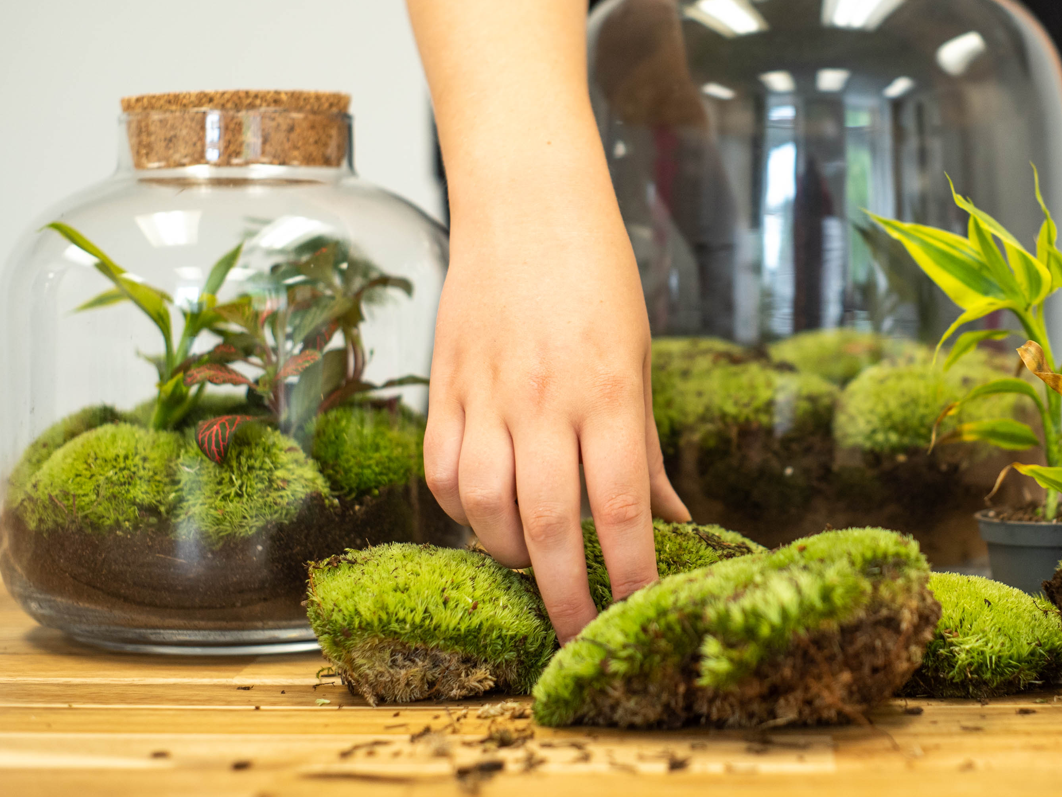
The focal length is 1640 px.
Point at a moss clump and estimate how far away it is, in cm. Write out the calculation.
Location: (753, 639)
Edges: (533, 694), (934, 598)
Span in pixels = sqrt((934 - 533)^2 + (694 - 598)^2) = 412 px
Real span ≈ 13.4 cm
Distance from the camera = focal length * real span / span in pixels = 1640 * 13.4 / 412 = 53.3 cm
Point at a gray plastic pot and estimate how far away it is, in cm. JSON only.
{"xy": [1028, 549], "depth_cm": 66.9}
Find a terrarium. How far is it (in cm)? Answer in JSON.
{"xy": [799, 176], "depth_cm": 79.8}
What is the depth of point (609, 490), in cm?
58.3
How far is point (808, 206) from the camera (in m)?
0.796
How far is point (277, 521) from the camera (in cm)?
65.8
